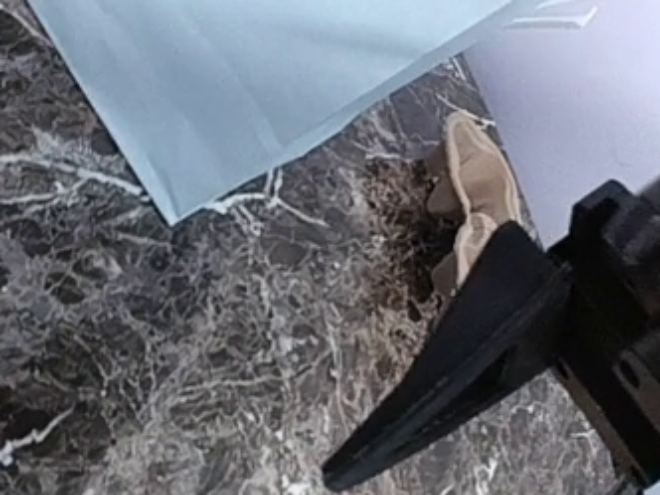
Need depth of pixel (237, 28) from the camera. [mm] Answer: 272 millimeters
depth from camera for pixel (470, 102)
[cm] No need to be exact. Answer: 70 centimeters
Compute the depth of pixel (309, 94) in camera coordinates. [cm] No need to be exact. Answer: 27 centimeters
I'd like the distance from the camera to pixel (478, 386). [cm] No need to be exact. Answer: 19 centimeters
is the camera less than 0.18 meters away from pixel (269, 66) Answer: no
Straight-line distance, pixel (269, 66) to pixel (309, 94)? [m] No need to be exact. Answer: 0.02 meters
